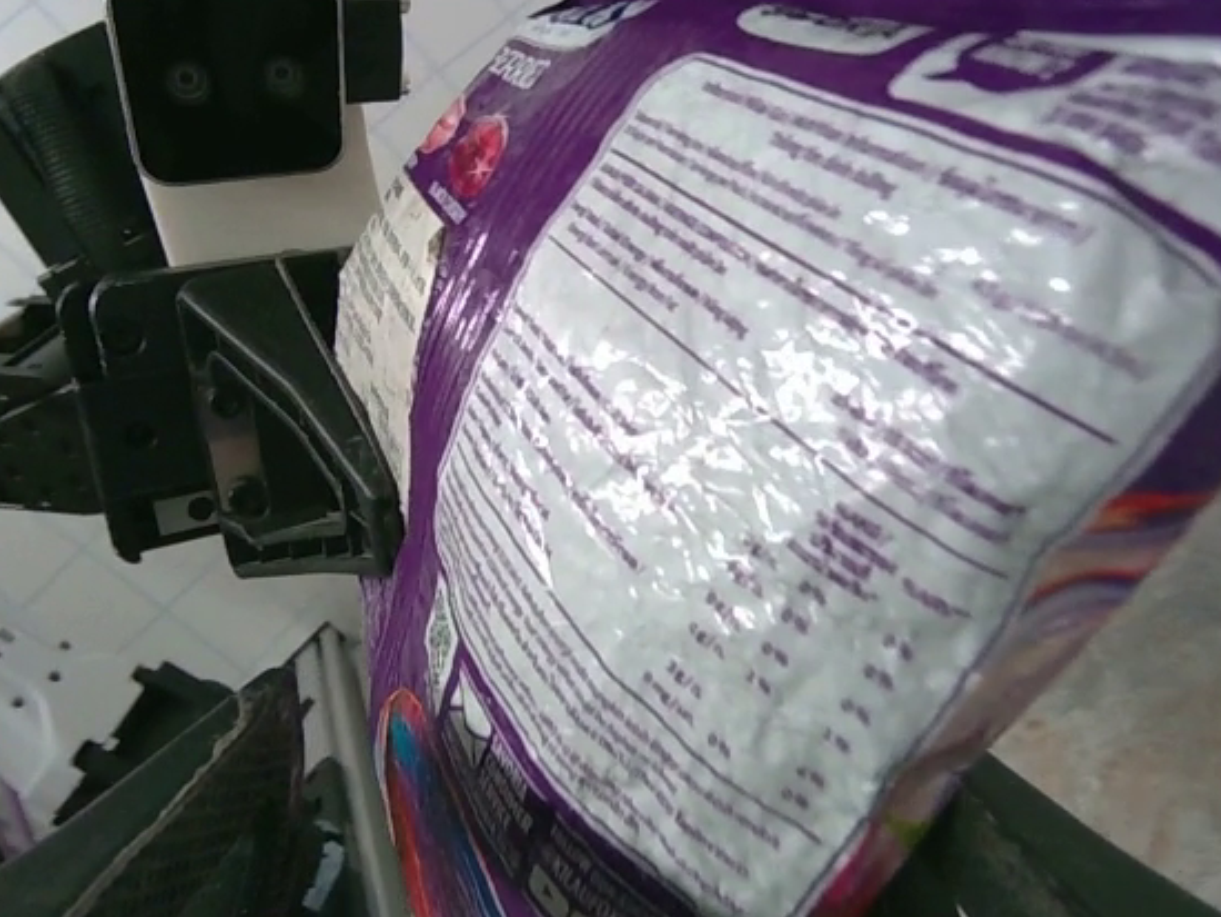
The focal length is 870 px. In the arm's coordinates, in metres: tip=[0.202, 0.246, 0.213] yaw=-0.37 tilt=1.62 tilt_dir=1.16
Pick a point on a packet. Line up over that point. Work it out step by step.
Packet: at (793, 347)
Where the gripper would land: (566, 711)
Offset right in the picture ~ 0.043 m
Offset up in the picture ~ -0.014 m (as if seen from straight overhead; perspective puts the point's pixel above the landing spot)
Picture right, in the arm's axes = (cos(yaw), sin(yaw)) = (cos(-0.37), sin(-0.37)) = (0.932, -0.362)
Picture up, in the arm's axes = (-sin(yaw), cos(yaw)) = (0.362, 0.932)
Move = offset right * picture right + offset up * picture up = 0.043 * (0.932, -0.362) + (-0.014) * (0.362, 0.932) = (0.035, -0.029) m
Goal = tip + move = (0.202, 0.246) + (0.035, -0.029) = (0.237, 0.217) m
Length of the move = sqrt(0.035**2 + (-0.029)**2) = 0.045 m
Lined up to begin with (within 0.02 m)? 0.045 >= 0.02, so no
